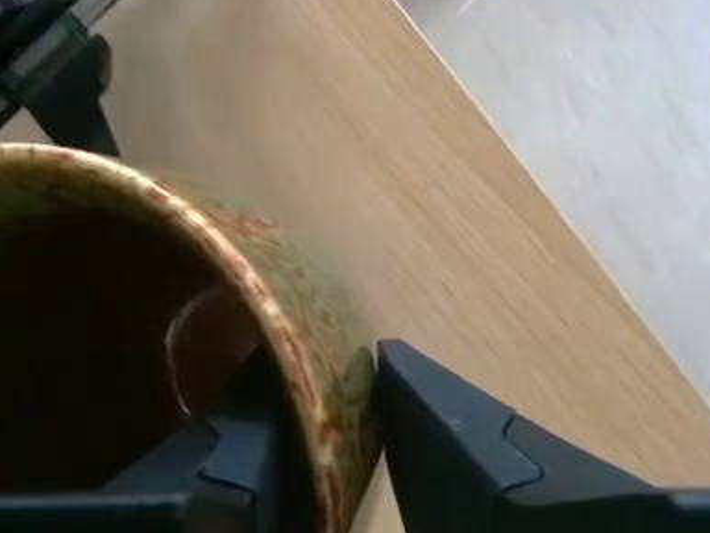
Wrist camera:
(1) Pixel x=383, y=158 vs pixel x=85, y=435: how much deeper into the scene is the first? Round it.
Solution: 7 cm.
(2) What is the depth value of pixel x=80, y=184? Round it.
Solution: 8 cm.
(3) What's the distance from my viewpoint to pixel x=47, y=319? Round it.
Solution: 13 cm.
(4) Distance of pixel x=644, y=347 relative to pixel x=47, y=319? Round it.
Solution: 16 cm.
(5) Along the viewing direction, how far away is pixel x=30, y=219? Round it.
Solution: 10 cm.
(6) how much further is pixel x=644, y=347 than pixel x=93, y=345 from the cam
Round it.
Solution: 3 cm.
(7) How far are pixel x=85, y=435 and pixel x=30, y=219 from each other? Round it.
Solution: 6 cm.
